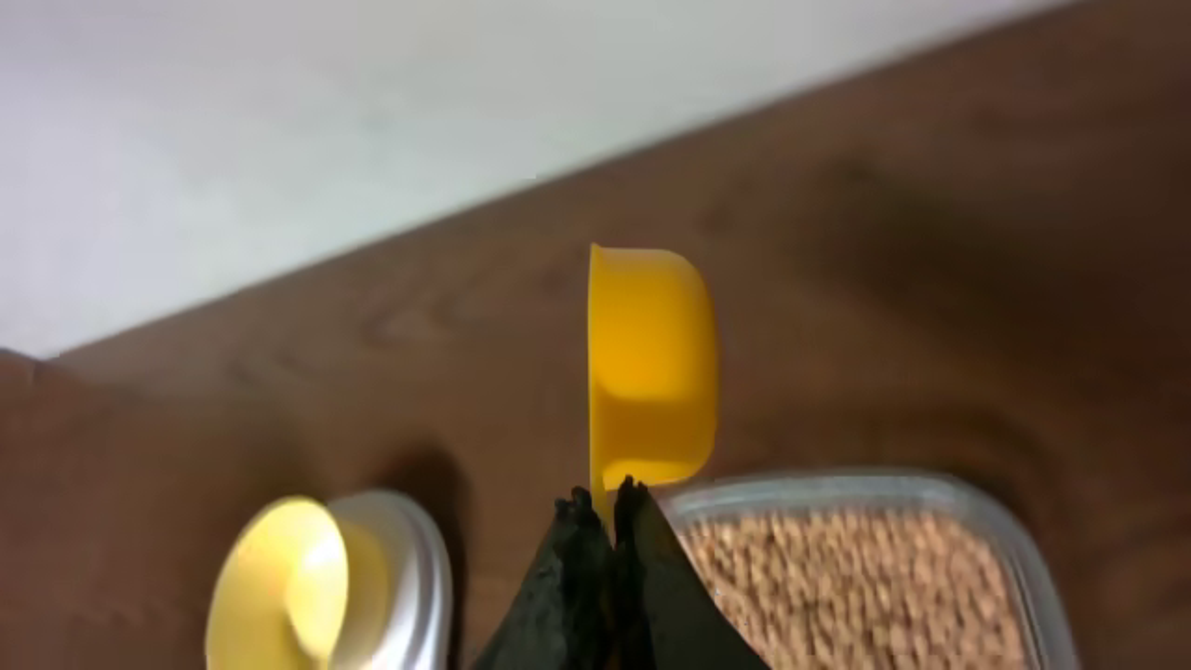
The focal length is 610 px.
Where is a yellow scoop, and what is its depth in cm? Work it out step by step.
Pixel: (652, 322)
Opposite edges: (590, 384), (715, 384)
Size in pixels = 715 - 590 = 125 px
Actual size ≈ 2.3 cm
Distance = focal length * actual size / size in pixels = 610 * 2.3 / 125 = 11.2 cm
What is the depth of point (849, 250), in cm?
36.6
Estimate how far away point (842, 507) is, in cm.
25.6
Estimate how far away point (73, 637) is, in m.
0.58
